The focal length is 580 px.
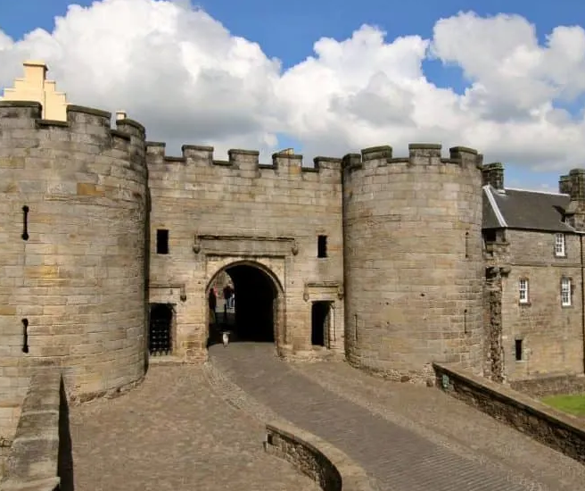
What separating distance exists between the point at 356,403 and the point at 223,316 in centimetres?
1979

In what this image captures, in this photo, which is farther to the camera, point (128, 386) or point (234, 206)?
point (234, 206)

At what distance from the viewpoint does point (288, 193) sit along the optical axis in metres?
19.9

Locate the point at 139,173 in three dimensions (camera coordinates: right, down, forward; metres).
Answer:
(-4.22, -1.98, 16.01)

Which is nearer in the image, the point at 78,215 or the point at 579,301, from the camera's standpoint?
the point at 78,215

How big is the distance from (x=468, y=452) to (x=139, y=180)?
1072cm

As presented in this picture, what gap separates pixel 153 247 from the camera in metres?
18.2

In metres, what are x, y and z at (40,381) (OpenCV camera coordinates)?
(-5.75, 3.10, 13.38)

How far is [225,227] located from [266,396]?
5855 mm

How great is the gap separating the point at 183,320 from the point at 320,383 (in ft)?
15.5

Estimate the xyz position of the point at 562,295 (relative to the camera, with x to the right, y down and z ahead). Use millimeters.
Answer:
(12595, 2346, 27182)

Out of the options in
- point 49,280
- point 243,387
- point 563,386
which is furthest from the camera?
point 563,386

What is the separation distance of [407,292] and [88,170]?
1010 cm

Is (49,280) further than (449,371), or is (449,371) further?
(449,371)

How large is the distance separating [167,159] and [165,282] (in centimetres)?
389

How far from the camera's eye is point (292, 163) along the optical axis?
785 inches

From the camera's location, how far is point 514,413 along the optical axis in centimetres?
1481

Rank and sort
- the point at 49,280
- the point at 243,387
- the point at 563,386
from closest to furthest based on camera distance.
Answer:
the point at 49,280
the point at 243,387
the point at 563,386

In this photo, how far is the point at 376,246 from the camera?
18860 mm

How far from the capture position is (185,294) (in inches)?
725

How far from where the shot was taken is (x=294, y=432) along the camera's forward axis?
39.7ft

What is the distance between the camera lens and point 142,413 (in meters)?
14.2

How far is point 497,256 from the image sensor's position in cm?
2462
